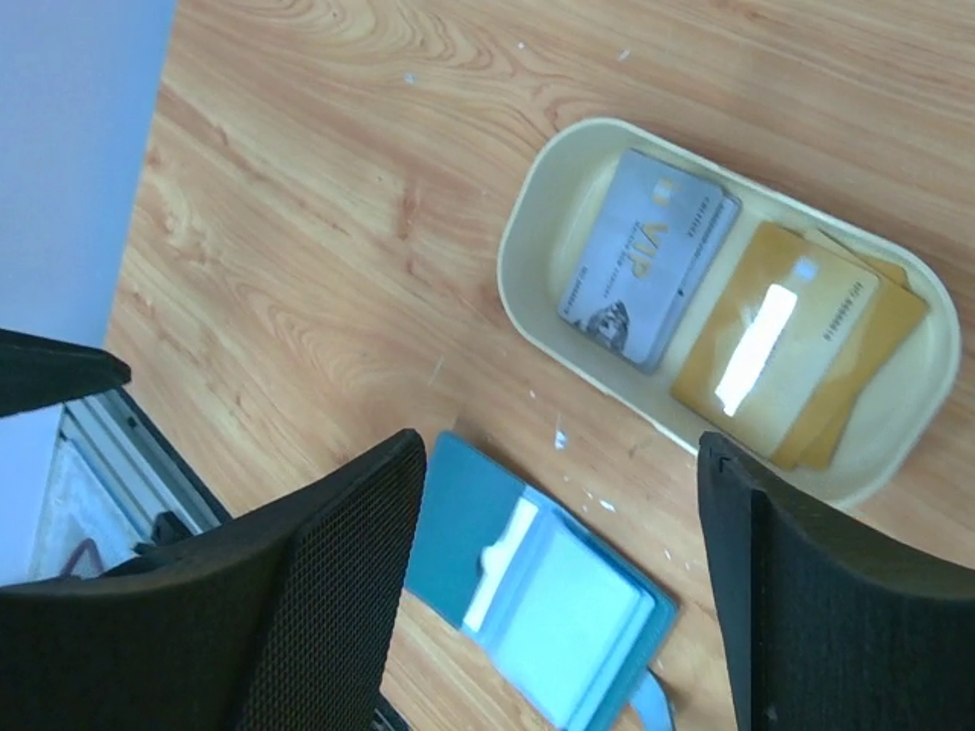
how far away is the tan tray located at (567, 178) from the camera in this shot
(Unit: millimetres)
=> 305 millimetres.
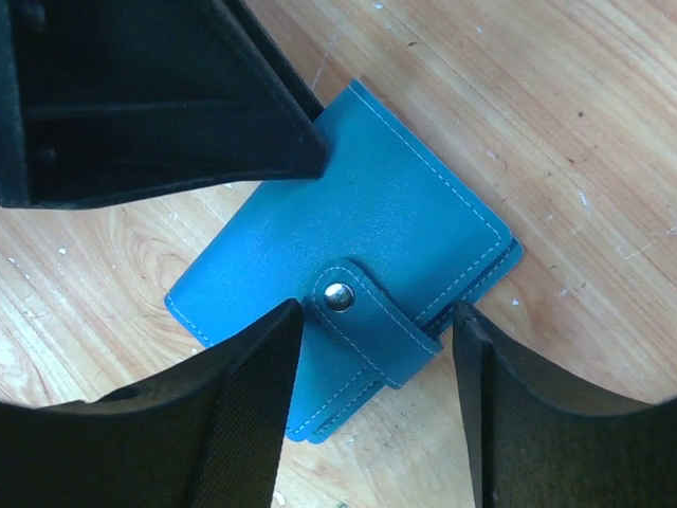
how far away is the card holder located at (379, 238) from the camera in this shot
(Unit: millimetres)
=> 148 millimetres.
